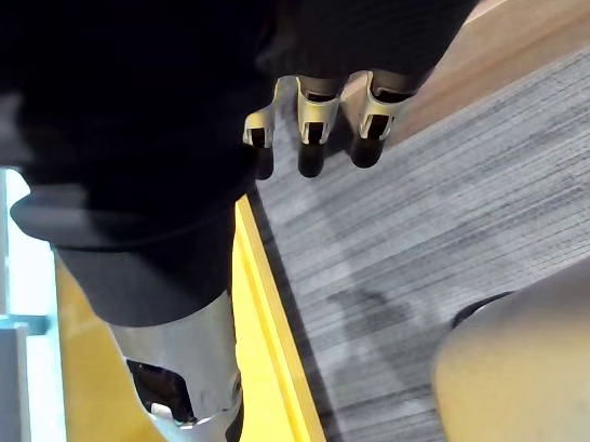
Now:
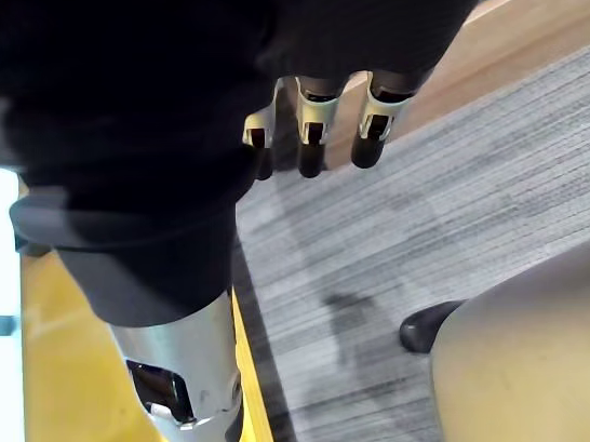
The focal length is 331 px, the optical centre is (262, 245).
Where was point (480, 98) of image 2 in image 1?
[533, 72]
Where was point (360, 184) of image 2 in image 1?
[402, 169]
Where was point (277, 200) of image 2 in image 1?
[311, 190]
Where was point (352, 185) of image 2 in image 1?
[393, 171]
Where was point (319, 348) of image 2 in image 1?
[362, 344]
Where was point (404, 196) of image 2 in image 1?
[452, 180]
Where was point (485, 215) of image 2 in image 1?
[546, 197]
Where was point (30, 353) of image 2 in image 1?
[69, 352]
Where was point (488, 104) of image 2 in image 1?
[543, 78]
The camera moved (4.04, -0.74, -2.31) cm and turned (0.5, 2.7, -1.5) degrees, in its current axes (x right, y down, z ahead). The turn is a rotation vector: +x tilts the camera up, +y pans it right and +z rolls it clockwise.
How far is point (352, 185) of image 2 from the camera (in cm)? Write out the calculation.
Same point in image 1: (393, 171)
Lens distortion: small
Without the rotation = (393, 171) rotated by (-0.5, -2.7, 1.5) degrees = (377, 178)
Disparity in x = 377 - 352 = 25 px
Pixels from centre = 377 - 262 = 115 px
Depth = (focal length * move right - pixels from centre * move ahead) / disparity = (331 * 4.04 - 115 * (-2.31)) / 25 = (1337.24 - (-265.65)) / 25 = 1602.89 / 25 = 64.1 cm
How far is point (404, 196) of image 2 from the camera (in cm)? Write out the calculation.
Same point in image 1: (452, 180)
Lens distortion: small
Without the rotation = (452, 180) rotated by (-0.5, -2.7, 1.5) degrees = (433, 189)
Disparity in x = 433 - 404 = 29 px
Pixels from centre = 433 - 262 = 171 px
Depth = (focal length * move right - pixels from centre * move ahead) / disparity = (331 * 4.04 - 171 * (-2.31)) / 29 = (1337.24 - (-395.01)) / 29 = 1732.25 / 29 = 59.7 cm
